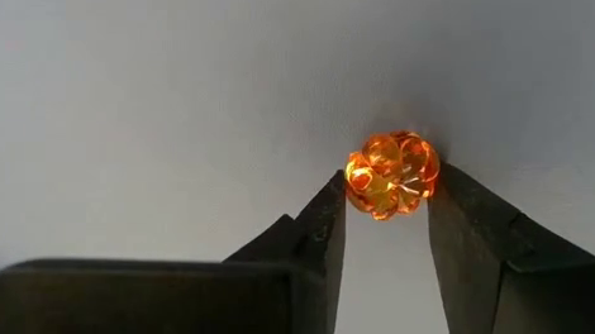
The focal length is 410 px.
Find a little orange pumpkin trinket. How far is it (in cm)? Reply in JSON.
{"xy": [391, 173], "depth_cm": 10.2}
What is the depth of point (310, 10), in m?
0.101
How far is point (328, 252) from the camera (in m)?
0.069
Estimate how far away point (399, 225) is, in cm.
11.8
